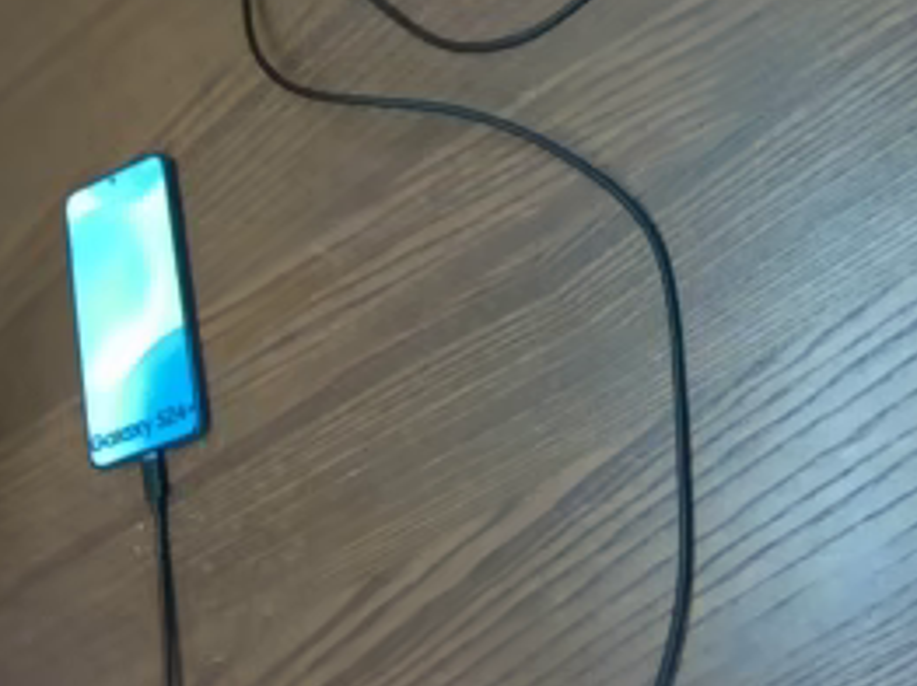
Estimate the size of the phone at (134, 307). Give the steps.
Actual span ≈ 15.4 cm
Edges: (120, 170), (149, 448)
Span in the image = √((149 − 120)² + (448 − 170)²) = 280 px
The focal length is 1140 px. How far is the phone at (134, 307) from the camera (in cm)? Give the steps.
Distance from the camera = focal length × actual span ÷ span in the image = 1140 × 15.4 ÷ 280 = 62.7 cm
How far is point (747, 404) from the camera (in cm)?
46.4
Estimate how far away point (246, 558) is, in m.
0.55
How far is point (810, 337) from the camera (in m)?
0.46
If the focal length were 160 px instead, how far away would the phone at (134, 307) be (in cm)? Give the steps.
Distance from the camera = focal length × actual span ÷ span in the image = 160 × 15.4 ÷ 280 = 8.8 cm
